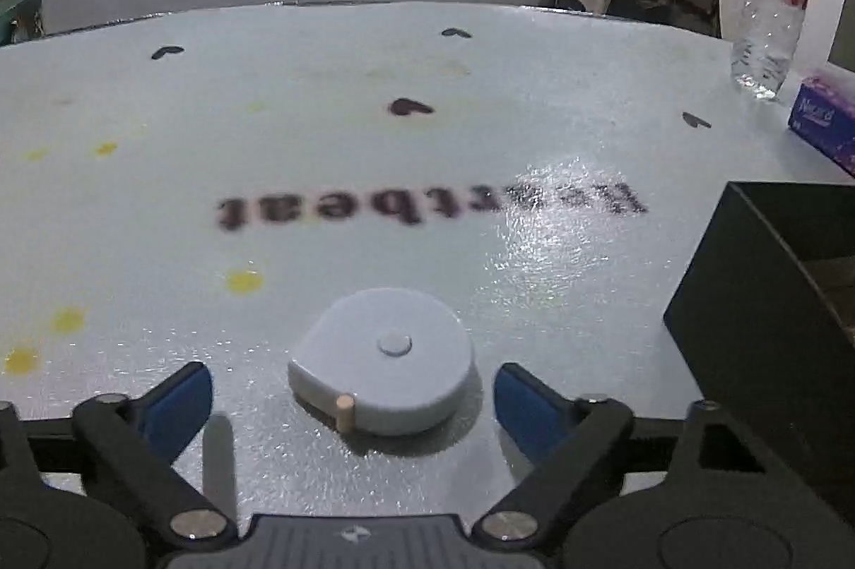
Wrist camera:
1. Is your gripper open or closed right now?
Open
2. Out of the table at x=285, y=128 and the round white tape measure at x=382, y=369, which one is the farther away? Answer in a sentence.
The table is more distant.
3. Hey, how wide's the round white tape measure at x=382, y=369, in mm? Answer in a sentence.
I'd estimate 53 millimetres.
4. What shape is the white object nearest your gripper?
It is mostly round, with one corner that sticks out.
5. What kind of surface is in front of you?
A pale tabletop with printed lettering
